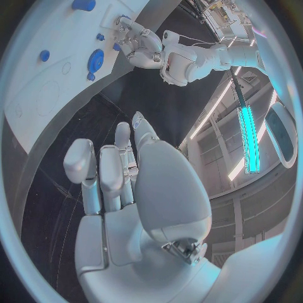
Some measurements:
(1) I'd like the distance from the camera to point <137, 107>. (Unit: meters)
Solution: 1.005
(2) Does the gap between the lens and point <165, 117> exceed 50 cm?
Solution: Yep.
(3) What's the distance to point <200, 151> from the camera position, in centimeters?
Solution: 265.8
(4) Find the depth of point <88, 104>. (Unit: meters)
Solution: 0.616
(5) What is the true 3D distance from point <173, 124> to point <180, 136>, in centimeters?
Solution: 24.8
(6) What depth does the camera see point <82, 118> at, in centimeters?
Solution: 57.3
